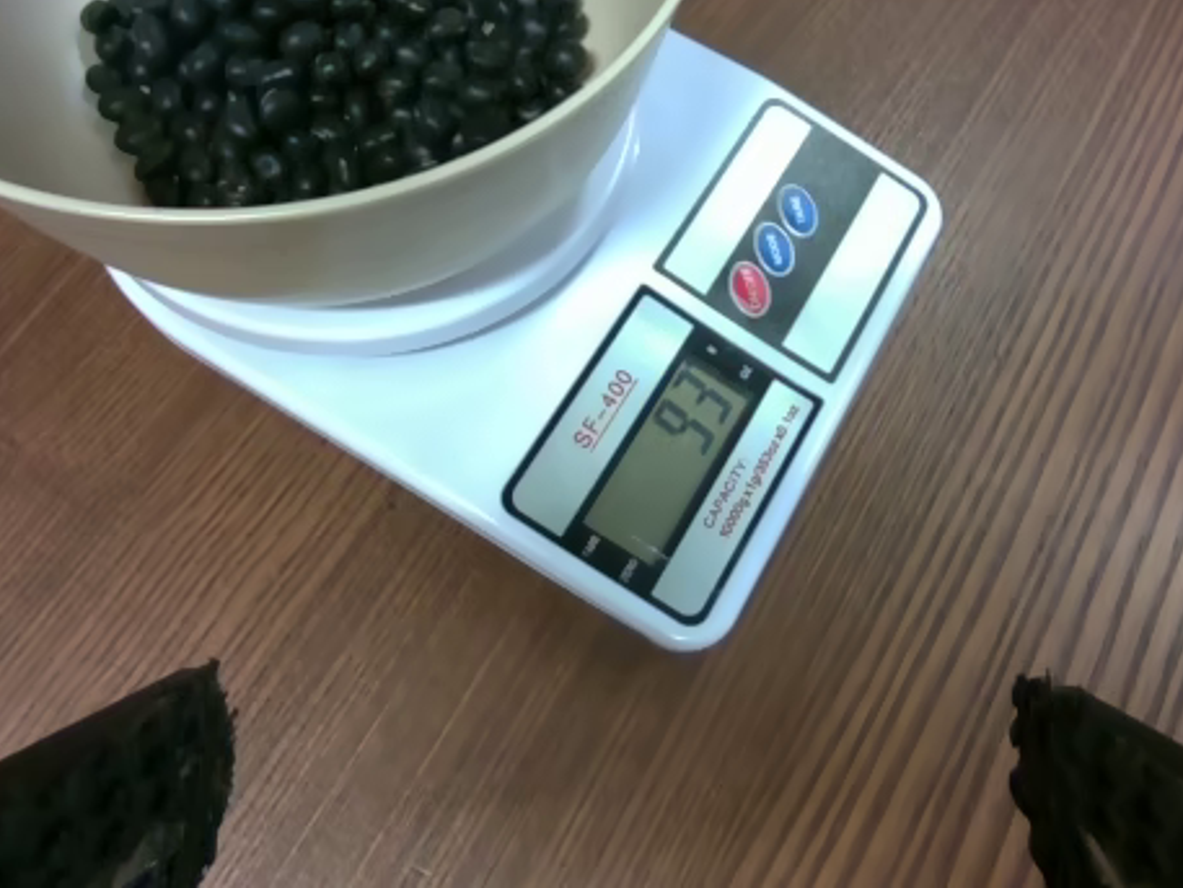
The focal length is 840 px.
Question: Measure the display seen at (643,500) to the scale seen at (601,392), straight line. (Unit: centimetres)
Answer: Around 2.9 cm, point to point.

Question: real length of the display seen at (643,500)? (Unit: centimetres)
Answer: Probably 5.0 cm.

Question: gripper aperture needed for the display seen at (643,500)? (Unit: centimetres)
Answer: Maybe 2.0 cm.

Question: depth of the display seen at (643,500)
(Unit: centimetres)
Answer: Looks like 20.3 cm.

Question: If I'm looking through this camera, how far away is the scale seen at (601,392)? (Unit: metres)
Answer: 0.208 m from the camera.

